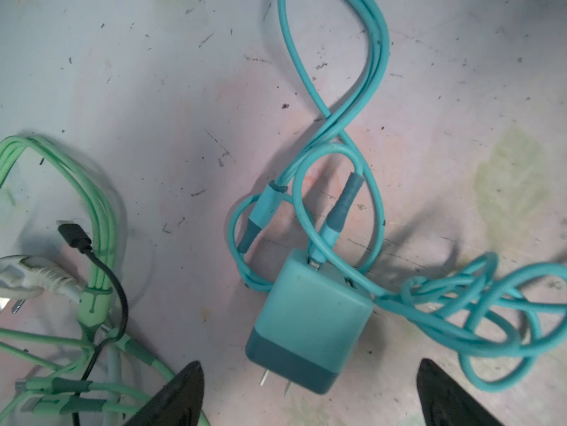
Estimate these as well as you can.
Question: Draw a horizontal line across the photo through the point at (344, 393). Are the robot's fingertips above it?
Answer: Yes.

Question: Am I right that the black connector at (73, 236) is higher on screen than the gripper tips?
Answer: Yes.

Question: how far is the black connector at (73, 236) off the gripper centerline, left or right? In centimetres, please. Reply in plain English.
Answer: The lateral shift required before the jaws line up with the black connector at (73, 236) is 14.0 cm to the left.

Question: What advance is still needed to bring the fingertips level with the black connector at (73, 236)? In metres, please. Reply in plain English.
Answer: Projected onto the approach axis, the distance from the fingertips to the black connector at (73, 236) comes to 0.068 m.

